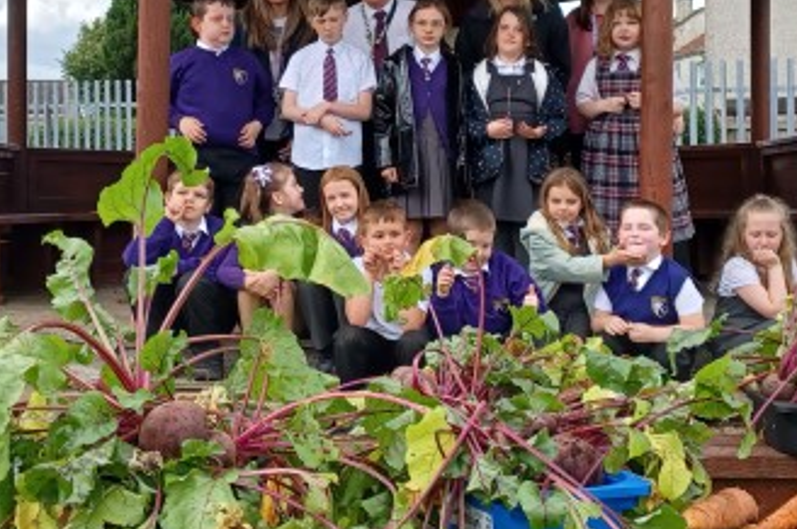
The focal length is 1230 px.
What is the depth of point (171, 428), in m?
2.08
